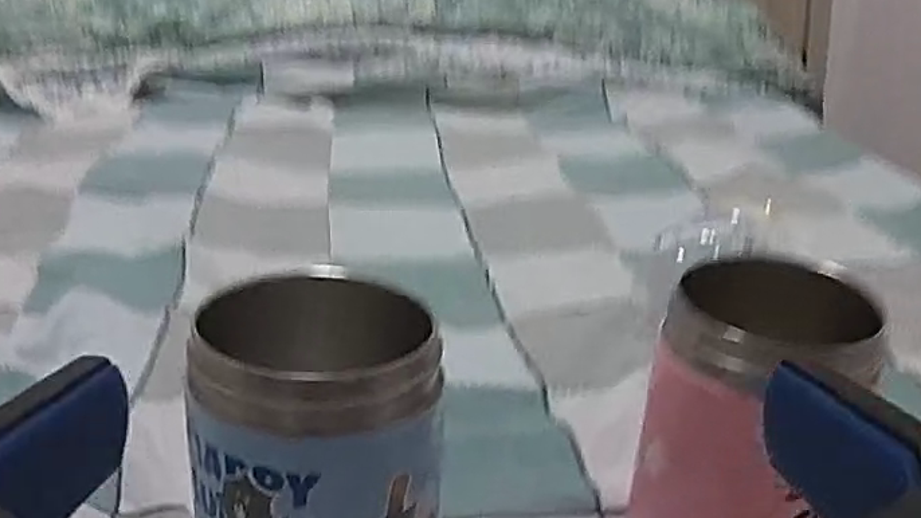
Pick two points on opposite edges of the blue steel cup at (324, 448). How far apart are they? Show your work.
Real size: about 7.5 cm
Opposite edges: (188, 445), (442, 452)
Size in pixels = sqrt((442 - 188)^2 + (452 - 445)^2) = 254 px
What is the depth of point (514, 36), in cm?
114.6
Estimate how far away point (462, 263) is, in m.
0.650
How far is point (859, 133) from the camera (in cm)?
242.3
